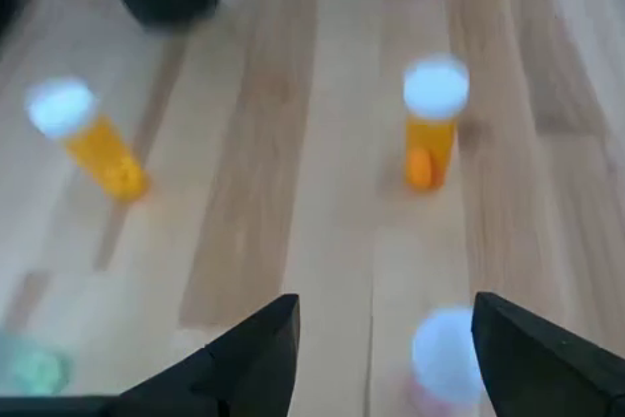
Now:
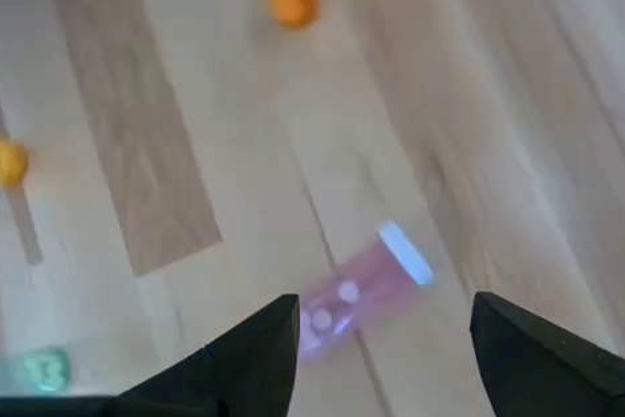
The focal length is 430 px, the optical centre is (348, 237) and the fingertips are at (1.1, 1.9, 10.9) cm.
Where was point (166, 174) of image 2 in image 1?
[253, 250]
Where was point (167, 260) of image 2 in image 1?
[215, 322]
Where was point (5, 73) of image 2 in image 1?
[172, 123]
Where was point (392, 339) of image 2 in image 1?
out of view
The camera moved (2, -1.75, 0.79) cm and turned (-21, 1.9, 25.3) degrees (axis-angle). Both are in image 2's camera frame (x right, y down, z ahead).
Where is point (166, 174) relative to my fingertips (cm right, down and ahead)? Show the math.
Match in image 1: (253, 250)
Lens distortion: small
Corrected for the turn = (253, 250) rotated by (21, -1.9, -25.3) degrees = (214, 138)
Shift in x = 214 - 166 = 48 px
Pixels from centre = 214 - 348 = -134 px
Depth = (focal length · move right - pixels from centre · move ahead) / shift = (430 · 2 - (-134) · 0.79) / 48 = (860 - (-105.86)) / 48 = 965.86 / 48 = 20.1 cm
Right of the camera = (x - centre x) · depth / focal length = (166 - 348) · 20.1 / 430 = -8.5 cm
Down from the camera = (y - centre y) · depth / focal length = (174 - 237) · 20.1 / 430 = -2.9 cm
Offset = (right, down, depth) - fingertips = (-8.5, -2.9, 20.1) - (1.1, 1.9, 10.9) = (-9.6, -4.8, 9.2) cm
Between the fingers? no
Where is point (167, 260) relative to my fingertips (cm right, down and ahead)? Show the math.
Match in image 1: (215, 322)
Lens distortion: small
Corrected for the turn = (215, 322) rotated by (21, -1.9, -25.3) degrees = (218, 219)
Shift in x = 218 - 167 = 51 px
Pixels from centre = 218 - 348 = -130 px
Depth = (focal length · move right - pixels from centre · move ahead) / shift = (430 · 2 - (-130) · 0.79) / 51 = (860 - (-102.7)) / 51 = 962.7 / 51 = 18.9 cm
Right of the camera = (x - centre x) · depth / focal length = (167 - 348) · 18.9 / 430 = -8.0 cm
Down from the camera = (y - centre y) · depth / focal length = (260 - 237) · 18.9 / 430 = 1.0 cm
Offset = (right, down, depth) - fingertips = (-8.0, 1.0, 18.9) - (1.1, 1.9, 10.9) = (-9.1, -0.9, 8.0) cm
Between the fingers? no
